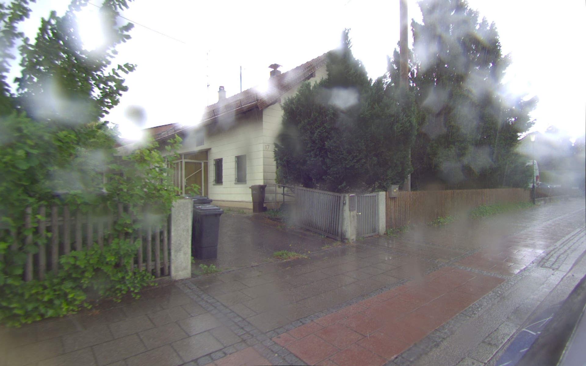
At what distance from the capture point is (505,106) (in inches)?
526

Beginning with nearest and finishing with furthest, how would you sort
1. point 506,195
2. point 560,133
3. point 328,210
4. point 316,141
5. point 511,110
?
1. point 328,210
2. point 316,141
3. point 511,110
4. point 506,195
5. point 560,133

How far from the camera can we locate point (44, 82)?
3.49m

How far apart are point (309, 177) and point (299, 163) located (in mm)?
623

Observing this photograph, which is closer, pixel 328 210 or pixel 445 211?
pixel 328 210

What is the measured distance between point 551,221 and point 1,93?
1405cm

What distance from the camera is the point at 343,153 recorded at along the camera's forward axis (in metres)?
7.55

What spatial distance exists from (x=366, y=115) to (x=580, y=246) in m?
5.11

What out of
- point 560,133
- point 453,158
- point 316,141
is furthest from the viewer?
point 560,133

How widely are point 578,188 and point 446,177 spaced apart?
2476cm

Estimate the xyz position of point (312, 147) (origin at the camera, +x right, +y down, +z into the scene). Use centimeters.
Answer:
(62, -81, 788)

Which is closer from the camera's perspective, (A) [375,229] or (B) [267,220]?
(A) [375,229]

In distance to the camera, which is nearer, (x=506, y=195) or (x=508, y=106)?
(x=508, y=106)

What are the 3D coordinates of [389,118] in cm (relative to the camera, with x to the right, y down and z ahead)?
(250, -147, 753)

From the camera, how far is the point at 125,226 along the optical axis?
383cm

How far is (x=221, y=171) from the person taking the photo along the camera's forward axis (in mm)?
13824

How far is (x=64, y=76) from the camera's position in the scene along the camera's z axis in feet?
11.8

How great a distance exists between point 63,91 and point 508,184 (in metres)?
19.9

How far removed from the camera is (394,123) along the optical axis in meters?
7.61

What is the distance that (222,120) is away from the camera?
1370 centimetres

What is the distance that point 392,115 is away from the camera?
7753 mm

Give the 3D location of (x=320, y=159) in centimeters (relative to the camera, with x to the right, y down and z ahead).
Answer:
(85, -53, 827)

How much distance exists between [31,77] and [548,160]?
154 ft
